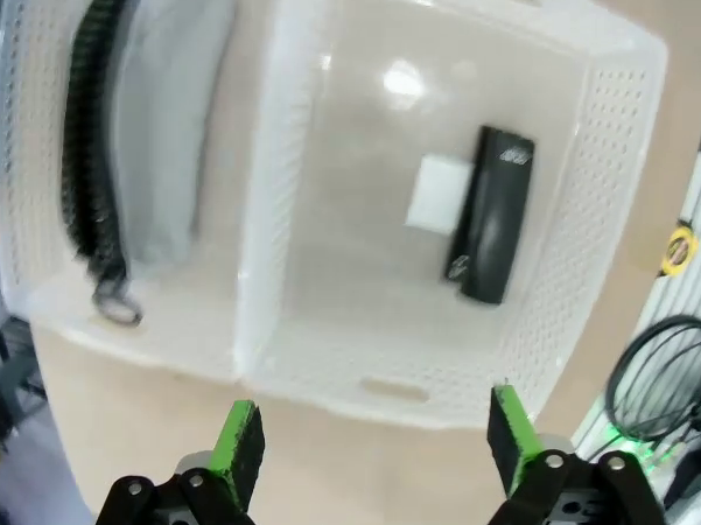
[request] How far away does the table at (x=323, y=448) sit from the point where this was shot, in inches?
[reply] 15.8 in or so.
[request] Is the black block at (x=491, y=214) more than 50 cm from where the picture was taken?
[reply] nope
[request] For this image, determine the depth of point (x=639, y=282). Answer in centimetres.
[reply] Approximately 31.5 cm.
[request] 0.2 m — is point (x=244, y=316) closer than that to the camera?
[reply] nope
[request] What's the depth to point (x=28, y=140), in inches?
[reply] Depth: 9.7 in.
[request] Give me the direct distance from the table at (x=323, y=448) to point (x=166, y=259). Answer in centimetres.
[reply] Estimated: 24.8 cm.
